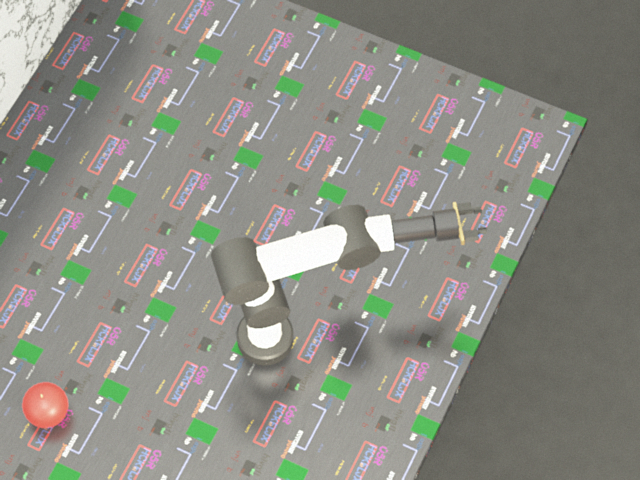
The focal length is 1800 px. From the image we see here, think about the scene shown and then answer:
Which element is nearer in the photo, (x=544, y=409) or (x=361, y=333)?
(x=361, y=333)

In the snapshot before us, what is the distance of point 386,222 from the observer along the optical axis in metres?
3.159

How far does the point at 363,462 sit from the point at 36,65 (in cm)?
106.8

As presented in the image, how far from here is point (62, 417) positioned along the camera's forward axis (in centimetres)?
324.4

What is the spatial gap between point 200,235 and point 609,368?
1.053 metres

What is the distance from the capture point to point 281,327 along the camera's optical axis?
3323 mm

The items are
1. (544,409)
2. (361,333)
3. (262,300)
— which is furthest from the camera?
(544,409)

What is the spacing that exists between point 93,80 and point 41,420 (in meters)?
0.757

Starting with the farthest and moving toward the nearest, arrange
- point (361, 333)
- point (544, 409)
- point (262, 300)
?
point (544, 409) > point (361, 333) > point (262, 300)

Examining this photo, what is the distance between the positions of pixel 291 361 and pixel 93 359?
0.368 metres

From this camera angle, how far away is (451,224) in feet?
10.363

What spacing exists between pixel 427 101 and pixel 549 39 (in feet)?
2.897

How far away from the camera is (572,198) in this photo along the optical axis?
4169mm

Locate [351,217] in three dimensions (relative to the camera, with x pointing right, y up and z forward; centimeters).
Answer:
(5.5, 4.0, 315.7)

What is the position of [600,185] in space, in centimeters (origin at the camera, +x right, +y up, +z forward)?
(65.3, 12.7, 418.5)

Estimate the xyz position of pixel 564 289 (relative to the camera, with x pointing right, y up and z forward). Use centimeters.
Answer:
(55.3, -11.2, 406.2)

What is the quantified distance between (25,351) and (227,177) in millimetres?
521

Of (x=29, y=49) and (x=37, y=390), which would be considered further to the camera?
(x=29, y=49)

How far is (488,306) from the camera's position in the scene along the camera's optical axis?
337.8 centimetres

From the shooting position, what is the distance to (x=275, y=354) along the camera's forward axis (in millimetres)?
3299

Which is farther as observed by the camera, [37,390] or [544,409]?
[544,409]

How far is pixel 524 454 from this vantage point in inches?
152.77

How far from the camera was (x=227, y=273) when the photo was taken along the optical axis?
303.4 cm
